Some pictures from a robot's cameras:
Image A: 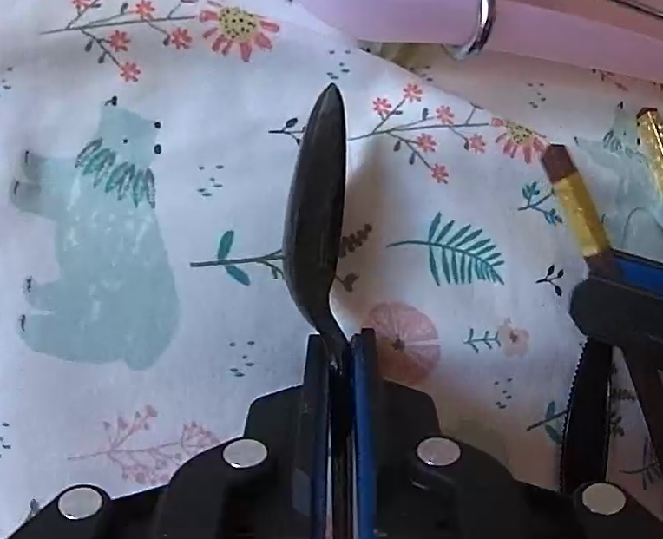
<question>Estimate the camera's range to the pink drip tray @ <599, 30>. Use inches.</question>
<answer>It's about 5.1 in away.</answer>
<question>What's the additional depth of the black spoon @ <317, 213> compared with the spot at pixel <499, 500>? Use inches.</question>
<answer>Just about 1.5 in.</answer>
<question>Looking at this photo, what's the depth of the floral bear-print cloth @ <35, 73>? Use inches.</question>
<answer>4.4 in or so.</answer>
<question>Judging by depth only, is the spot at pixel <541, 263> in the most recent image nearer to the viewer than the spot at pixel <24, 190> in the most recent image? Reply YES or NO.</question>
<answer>NO</answer>
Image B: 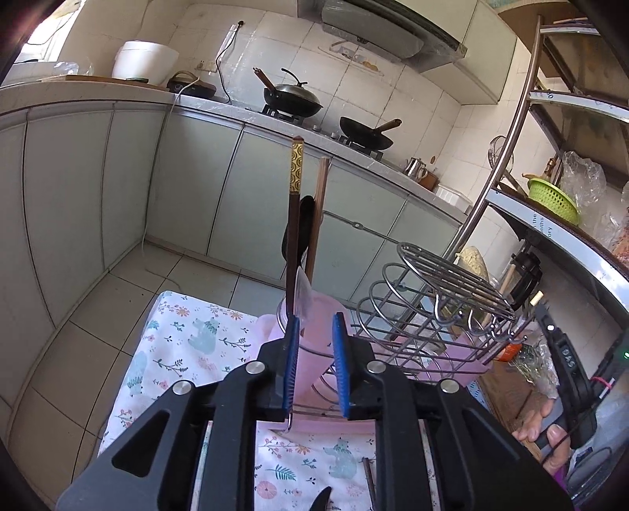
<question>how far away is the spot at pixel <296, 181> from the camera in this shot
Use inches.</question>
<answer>Roughly 5.5 in.</answer>
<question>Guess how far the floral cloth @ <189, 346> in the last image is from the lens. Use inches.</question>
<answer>Its depth is about 10.5 in.</answer>
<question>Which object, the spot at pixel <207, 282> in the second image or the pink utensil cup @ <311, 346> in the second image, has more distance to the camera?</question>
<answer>The farther one is the spot at pixel <207, 282> in the second image.</answer>
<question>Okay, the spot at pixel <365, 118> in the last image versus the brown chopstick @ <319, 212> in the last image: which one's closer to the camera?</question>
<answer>The nearer one is the brown chopstick @ <319, 212> in the last image.</answer>
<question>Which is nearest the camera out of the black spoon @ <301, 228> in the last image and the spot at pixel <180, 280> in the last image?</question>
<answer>The black spoon @ <301, 228> in the last image is nearer.</answer>
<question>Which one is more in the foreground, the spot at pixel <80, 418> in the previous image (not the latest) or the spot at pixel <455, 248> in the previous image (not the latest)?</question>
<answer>The spot at pixel <80, 418> in the previous image (not the latest), it seems.</answer>
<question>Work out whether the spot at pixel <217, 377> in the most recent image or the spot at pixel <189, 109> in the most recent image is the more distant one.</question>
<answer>It's the spot at pixel <189, 109> in the most recent image.</answer>
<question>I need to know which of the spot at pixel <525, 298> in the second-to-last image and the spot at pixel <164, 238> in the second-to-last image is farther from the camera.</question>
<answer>The spot at pixel <525, 298> in the second-to-last image, by depth.</answer>
